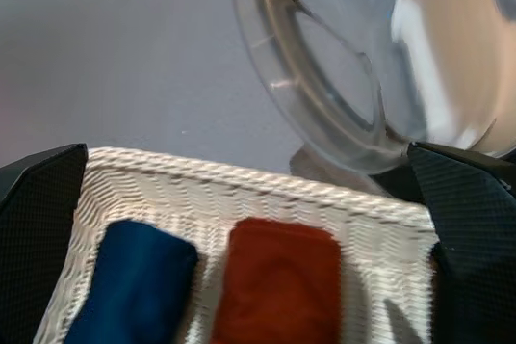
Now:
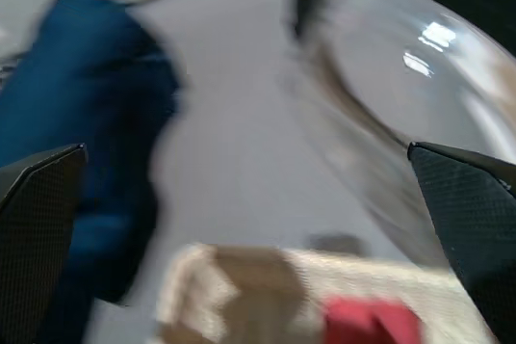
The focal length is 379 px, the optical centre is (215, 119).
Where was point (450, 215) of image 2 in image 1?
on the gripper
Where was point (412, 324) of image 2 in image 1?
[334, 249]
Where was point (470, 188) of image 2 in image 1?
on the gripper
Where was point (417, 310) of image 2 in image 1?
[342, 233]
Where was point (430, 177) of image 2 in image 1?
on the gripper
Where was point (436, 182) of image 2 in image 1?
on the gripper
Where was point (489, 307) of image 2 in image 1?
on the gripper
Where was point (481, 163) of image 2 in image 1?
on the gripper
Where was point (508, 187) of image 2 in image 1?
on the gripper
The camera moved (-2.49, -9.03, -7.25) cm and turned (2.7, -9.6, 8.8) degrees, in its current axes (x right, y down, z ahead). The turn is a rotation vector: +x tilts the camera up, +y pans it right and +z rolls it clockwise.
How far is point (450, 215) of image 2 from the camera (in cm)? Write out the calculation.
Same point in image 1: it moves with the camera, so can't triangulate
Depth ≈ 8.6 cm
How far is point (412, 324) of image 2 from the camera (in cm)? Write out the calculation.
Same point in image 1: (334, 249)
Lens distortion: small
Corrected for the turn = (334, 249) rotated by (-2.7, 9.6, -8.8) degrees = (433, 253)
Parallax in y = 253 - 324 = -71 px
Pixels from centre = 253 - 119 = 134 px
Depth = (focal length * move down - pixels from centre * move ahead) / parallax = (379 * (-9.03) - 134 * (-7.25)) / (-71) = (-3422.37 - (-971.5)) / (-71) = -2450.87 / (-71) = 34.5 cm
